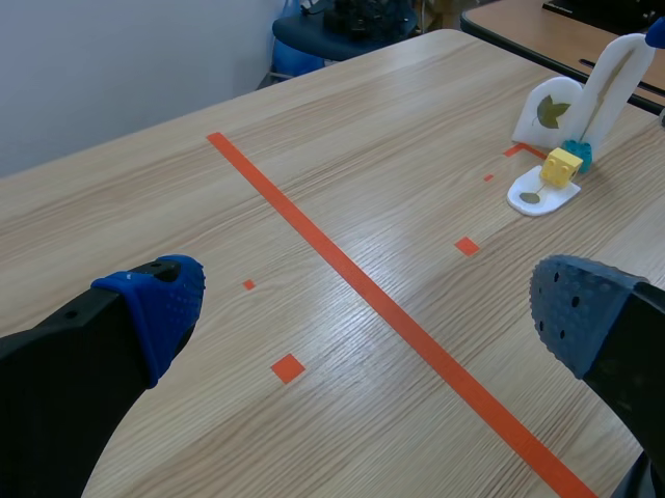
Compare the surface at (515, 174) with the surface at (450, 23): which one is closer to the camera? the surface at (515, 174)
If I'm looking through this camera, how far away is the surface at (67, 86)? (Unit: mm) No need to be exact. 897 mm
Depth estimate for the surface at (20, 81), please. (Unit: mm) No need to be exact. 801 mm
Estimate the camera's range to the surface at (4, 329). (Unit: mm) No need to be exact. 337 mm
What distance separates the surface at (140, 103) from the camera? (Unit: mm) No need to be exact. 1130 mm
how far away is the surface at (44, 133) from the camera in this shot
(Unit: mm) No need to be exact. 868 mm
